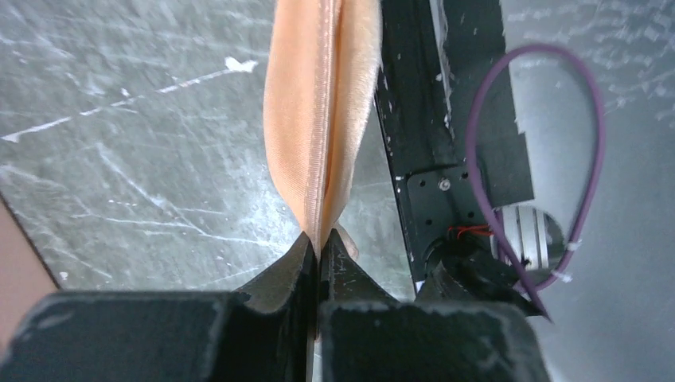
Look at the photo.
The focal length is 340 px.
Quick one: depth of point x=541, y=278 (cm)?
The depth is 34.0 cm.
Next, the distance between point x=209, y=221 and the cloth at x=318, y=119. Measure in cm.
About 29.7 cm apart.
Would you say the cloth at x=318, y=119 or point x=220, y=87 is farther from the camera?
Point x=220, y=87 is the farther one.
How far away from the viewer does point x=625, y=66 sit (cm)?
28.8 cm, roughly.
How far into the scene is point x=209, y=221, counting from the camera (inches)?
Its depth is about 15.3 in.
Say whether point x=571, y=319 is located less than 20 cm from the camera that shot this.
no
